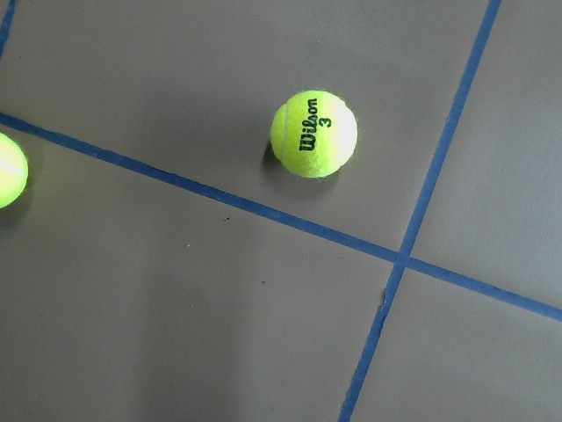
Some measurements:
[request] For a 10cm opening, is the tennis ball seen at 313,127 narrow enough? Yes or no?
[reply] Yes.
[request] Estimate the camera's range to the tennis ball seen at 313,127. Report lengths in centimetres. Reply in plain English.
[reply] Depth: 29.5cm.
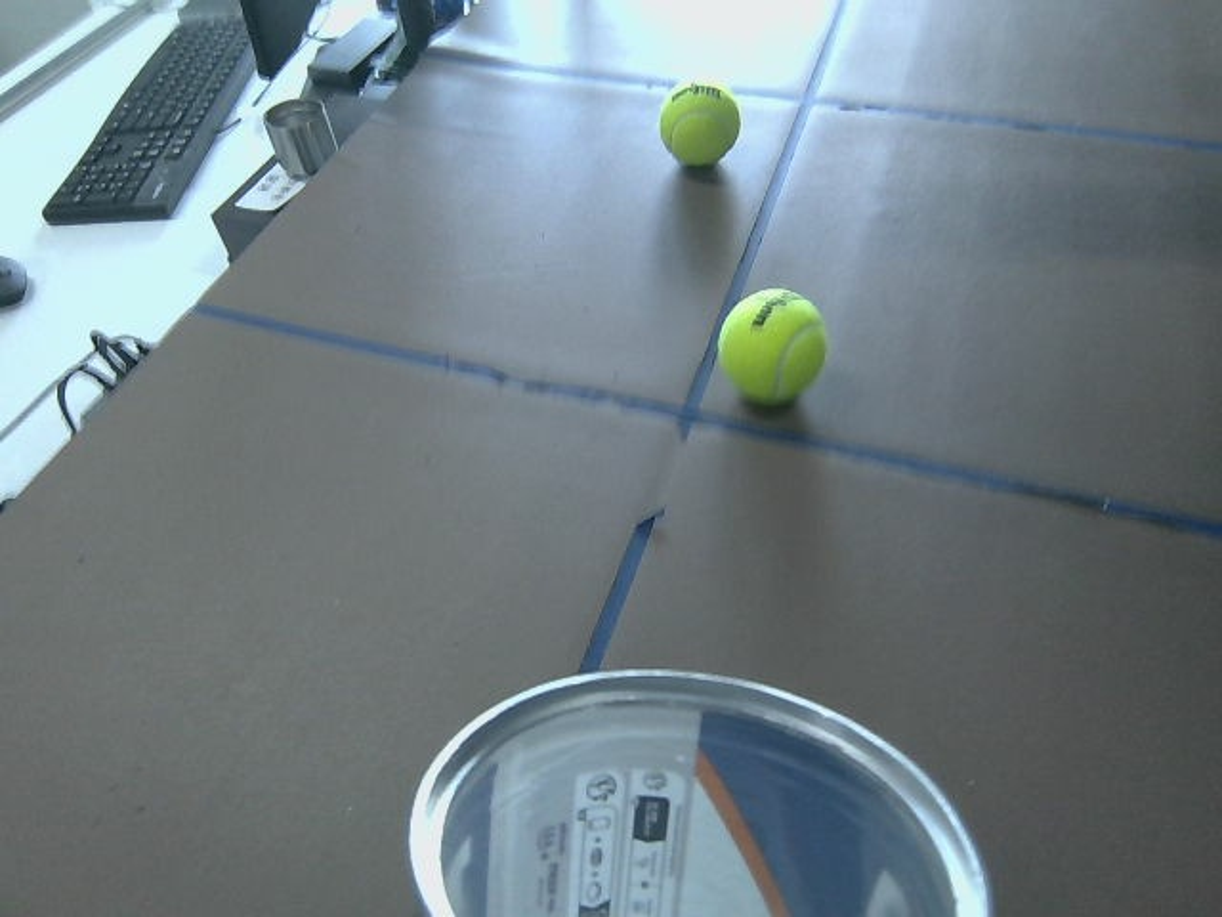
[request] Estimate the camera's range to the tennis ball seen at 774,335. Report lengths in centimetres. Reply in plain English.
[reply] Depth: 54.0cm.
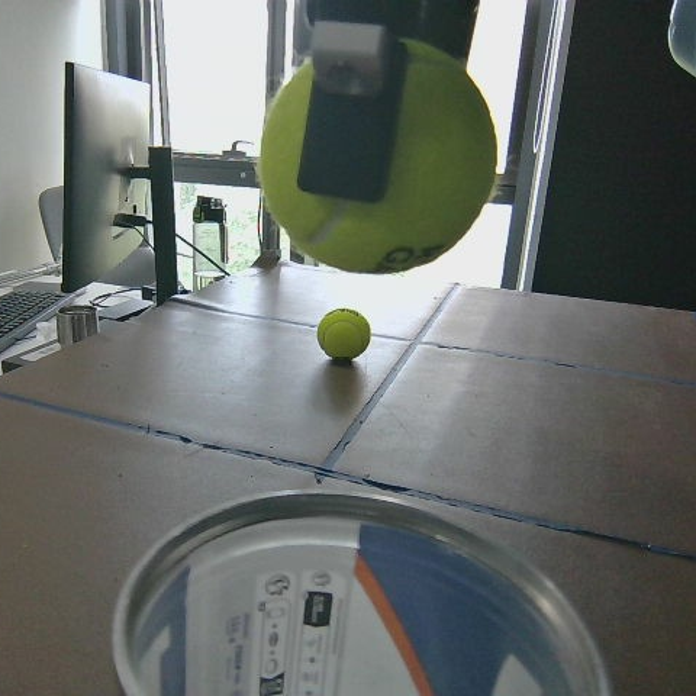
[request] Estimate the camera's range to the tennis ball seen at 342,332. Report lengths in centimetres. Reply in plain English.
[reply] Depth: 81.9cm.
